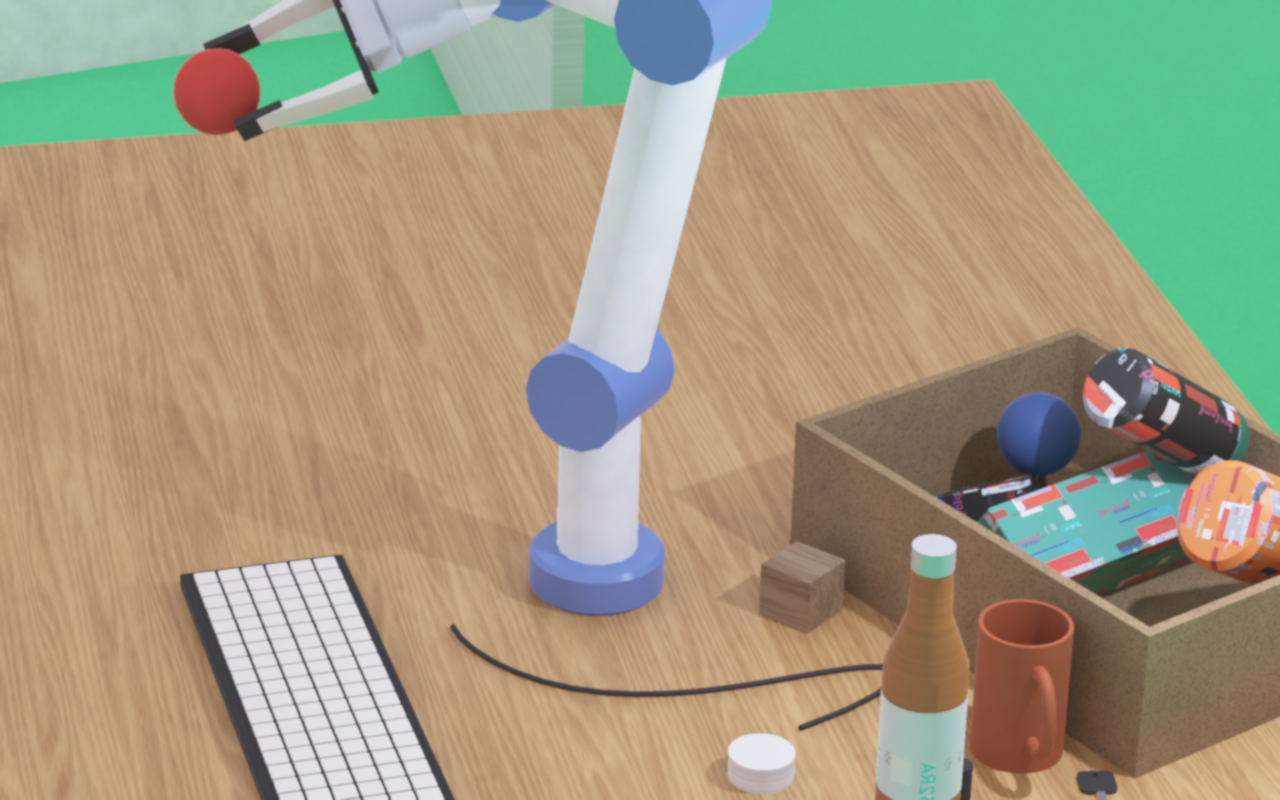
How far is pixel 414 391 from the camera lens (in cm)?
331.8

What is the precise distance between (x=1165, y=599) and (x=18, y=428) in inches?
38.14

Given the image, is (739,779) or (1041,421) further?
(1041,421)

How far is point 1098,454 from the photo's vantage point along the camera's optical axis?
3.194m

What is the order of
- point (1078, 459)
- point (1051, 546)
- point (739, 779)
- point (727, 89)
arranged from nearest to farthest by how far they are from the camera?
point (739, 779), point (1051, 546), point (1078, 459), point (727, 89)

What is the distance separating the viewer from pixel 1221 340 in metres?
4.876

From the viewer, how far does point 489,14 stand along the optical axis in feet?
9.874

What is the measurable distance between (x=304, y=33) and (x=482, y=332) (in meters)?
2.366

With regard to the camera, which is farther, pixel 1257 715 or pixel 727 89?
pixel 727 89

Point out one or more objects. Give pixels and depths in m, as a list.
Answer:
- keyboard (310, 684): 2.855 m
- mug (1021, 686): 2.767 m

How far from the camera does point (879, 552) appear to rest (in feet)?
9.778

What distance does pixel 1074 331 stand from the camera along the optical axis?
3.180 meters

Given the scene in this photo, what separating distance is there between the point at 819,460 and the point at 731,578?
120 mm

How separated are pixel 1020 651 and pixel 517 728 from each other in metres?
0.377

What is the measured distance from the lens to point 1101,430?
3.183 m

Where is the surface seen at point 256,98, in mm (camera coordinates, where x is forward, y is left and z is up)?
(3008, 299, 235)

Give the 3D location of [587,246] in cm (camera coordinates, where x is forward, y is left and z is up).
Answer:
(358.9, 4.9, 14.3)

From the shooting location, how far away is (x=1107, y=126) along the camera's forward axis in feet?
17.986
